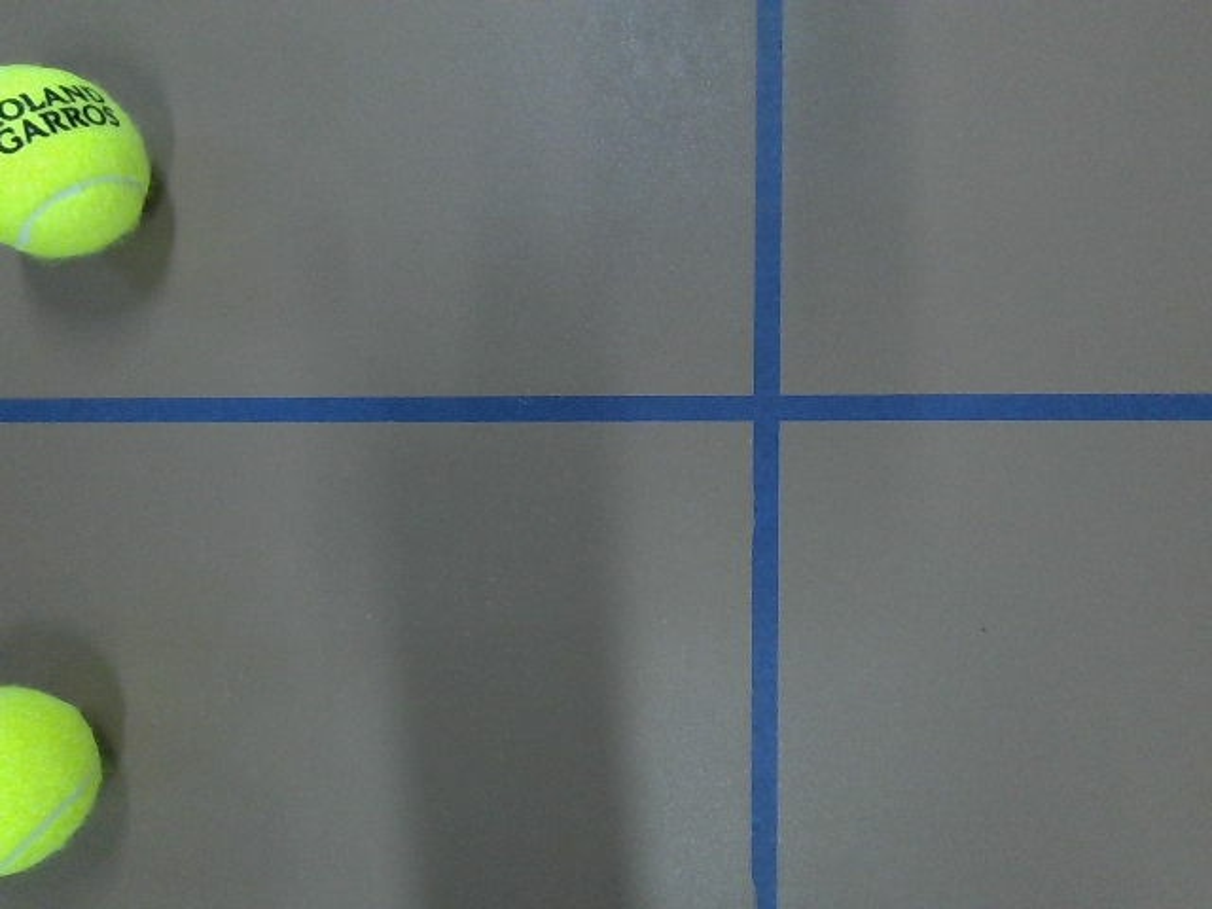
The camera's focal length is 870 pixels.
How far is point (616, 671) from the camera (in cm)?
34.3
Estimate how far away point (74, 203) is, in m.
0.31
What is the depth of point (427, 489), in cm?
34.9
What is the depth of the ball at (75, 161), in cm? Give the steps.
Actual size ≈ 6.3 cm
Edge pixels: (75, 76), (75, 254)
Size in pixels = 254 − 76 = 178 px
Distance from the camera = focal length × actual size ÷ size in pixels = 870 × 6.3 ÷ 178 = 30.8 cm
